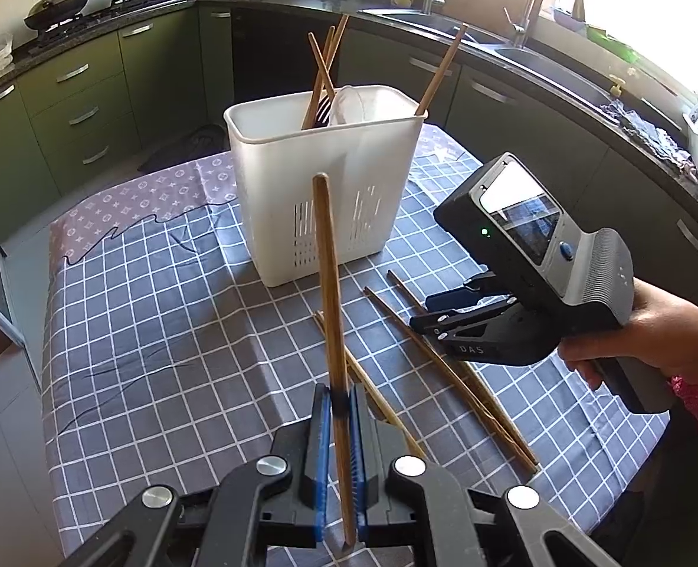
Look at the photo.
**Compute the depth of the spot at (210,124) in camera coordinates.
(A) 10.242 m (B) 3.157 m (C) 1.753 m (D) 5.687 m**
C

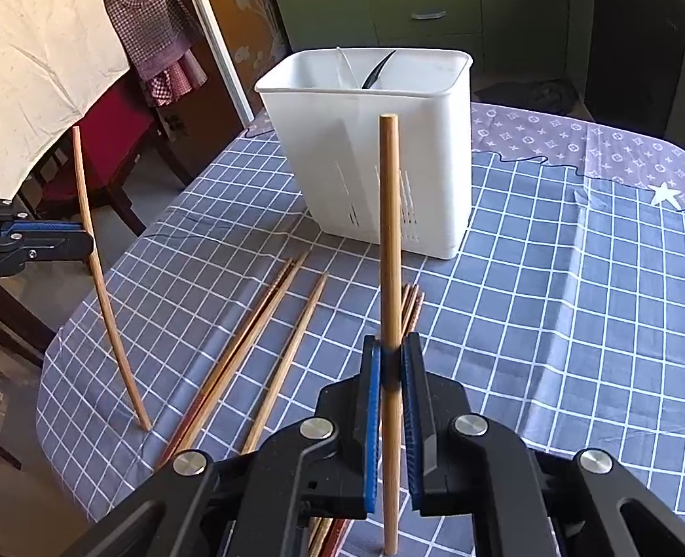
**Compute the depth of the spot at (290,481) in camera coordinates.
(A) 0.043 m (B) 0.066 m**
B

